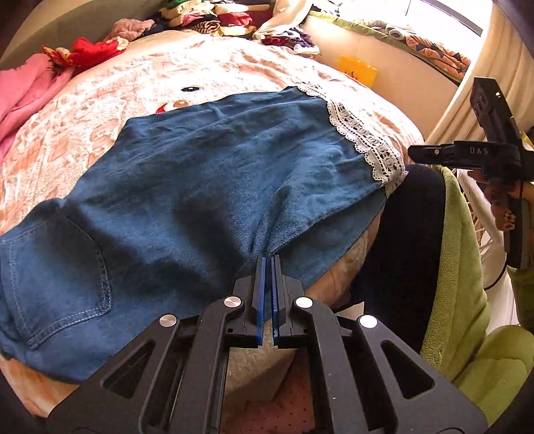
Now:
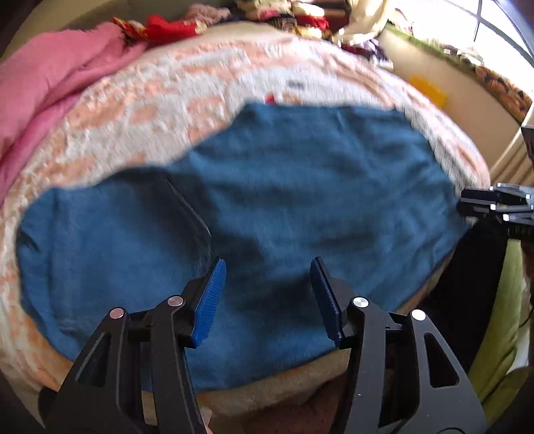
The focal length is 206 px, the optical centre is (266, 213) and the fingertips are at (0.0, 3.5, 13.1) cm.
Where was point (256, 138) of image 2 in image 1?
[133, 153]
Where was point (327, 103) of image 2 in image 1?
[214, 100]
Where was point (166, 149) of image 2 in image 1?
[70, 180]
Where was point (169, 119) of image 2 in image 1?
[75, 150]
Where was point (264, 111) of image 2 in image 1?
[141, 124]
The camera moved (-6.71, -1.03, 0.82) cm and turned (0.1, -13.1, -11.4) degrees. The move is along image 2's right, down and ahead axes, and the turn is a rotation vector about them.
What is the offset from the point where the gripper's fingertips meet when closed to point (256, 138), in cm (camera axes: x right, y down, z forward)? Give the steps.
In image 1: (133, 153)
Lens distortion: too large to triangulate
Depth by eye ≈ 17.6 cm
Right of the camera ≈ -0.8 cm
Down from the camera ≈ -6.7 cm
Offset = (right, down, depth) − fingertips = (-0.8, -6.7, 17.6) − (0.0, 3.5, 13.1) = (-0.8, -10.2, 4.5) cm
Between the fingers? no
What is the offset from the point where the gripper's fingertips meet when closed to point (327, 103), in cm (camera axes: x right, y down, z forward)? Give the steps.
In image 1: (214, 100)
Lens distortion: too large to triangulate
Depth by eye ≈ 25.7 cm
Right of the camera ≈ 8.8 cm
Down from the camera ≈ -15.8 cm
Offset = (right, down, depth) − fingertips = (8.8, -15.8, 25.7) − (0.0, 3.5, 13.1) = (8.8, -19.3, 12.6) cm
Between the fingers? no
